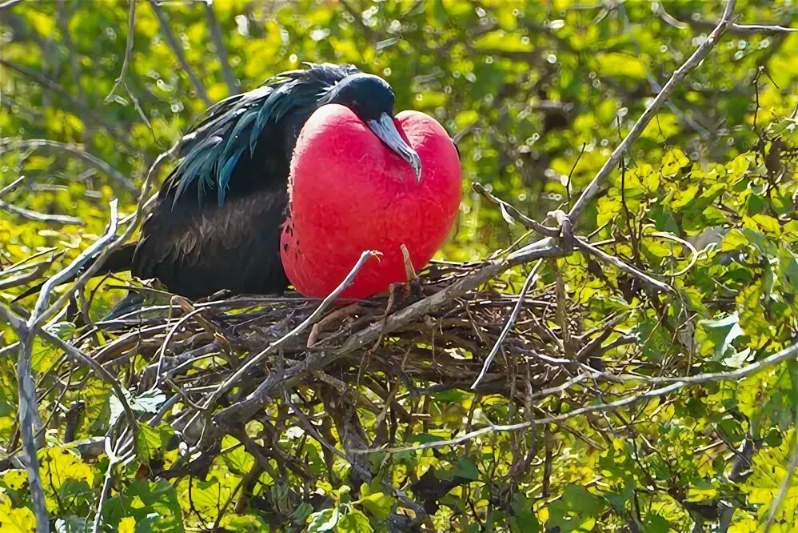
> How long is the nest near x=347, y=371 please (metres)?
0.62
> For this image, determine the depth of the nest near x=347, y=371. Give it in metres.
1.97
